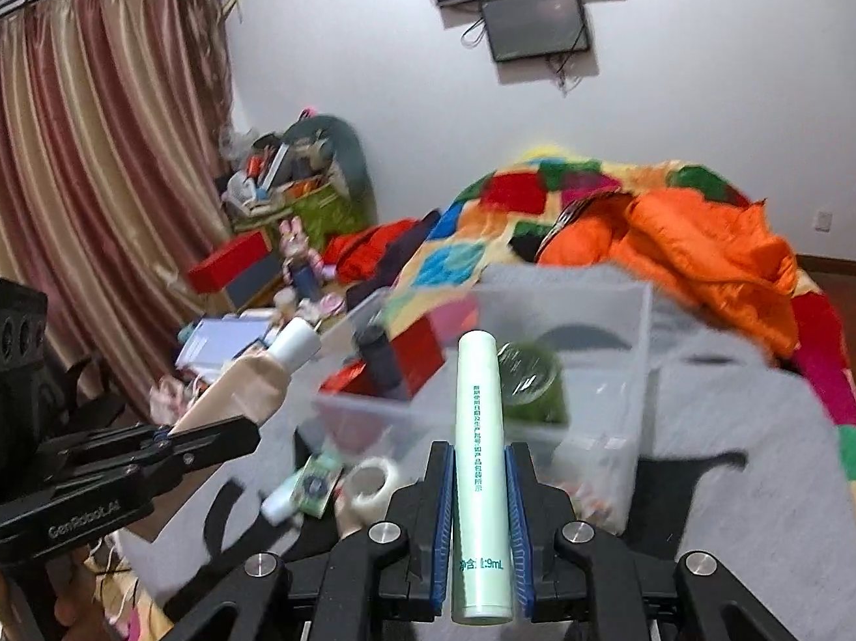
Q: Compute the depth of the pale green tube in camera coordinates. [inches]
A: 3.5 in
Q: width of the pale green tube? [inches]
A: 0.5 in
Q: what depth is the tape roll near (370, 483) at
[inches]
A: 9.5 in
Q: Checking: how far is the orange jacket from my camera right now? [inches]
A: 16.7 in
